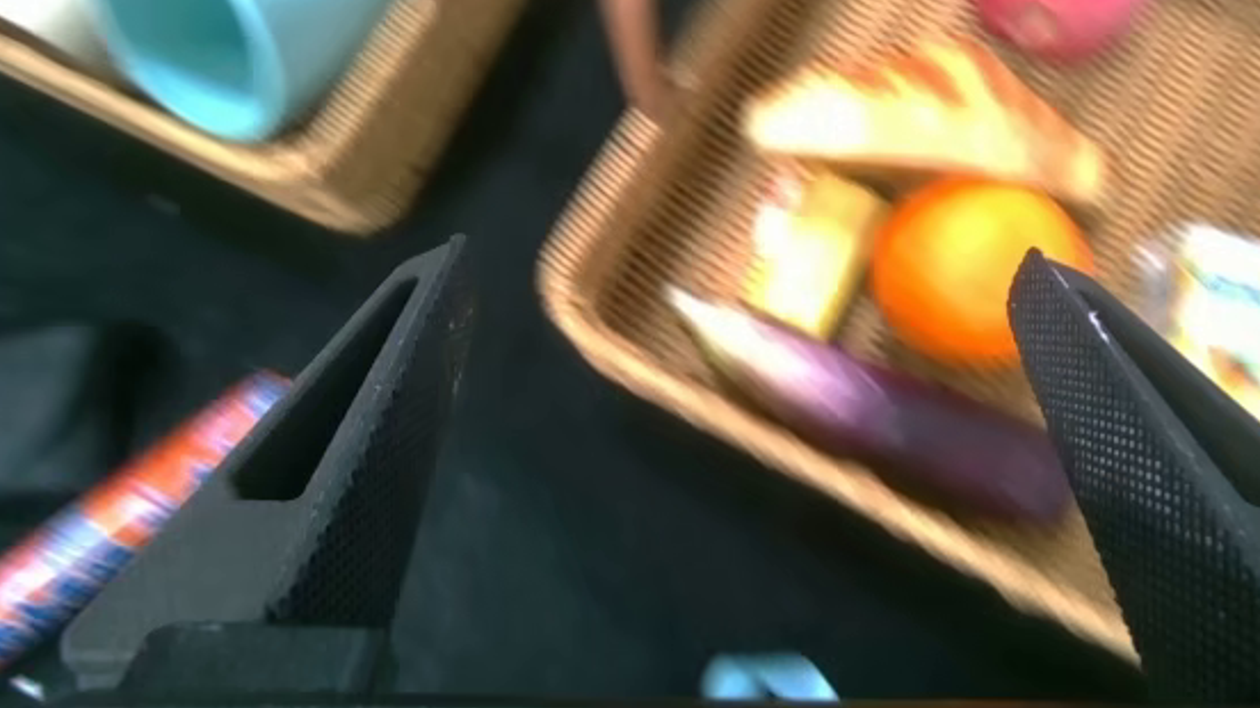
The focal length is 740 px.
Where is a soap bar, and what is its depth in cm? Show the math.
Location: (820, 215)
Edges: (759, 228), (862, 271)
Size in the image = sqrt((862 - 759)^2 + (271 - 228)^2) = 112 px
Actual size ≈ 4.5 cm
Depth = focal length * actual size / size in the image = 740 * 4.5 / 112 = 29.7 cm
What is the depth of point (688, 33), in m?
0.355
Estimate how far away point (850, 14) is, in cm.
33.6
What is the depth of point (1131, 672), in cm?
29.7
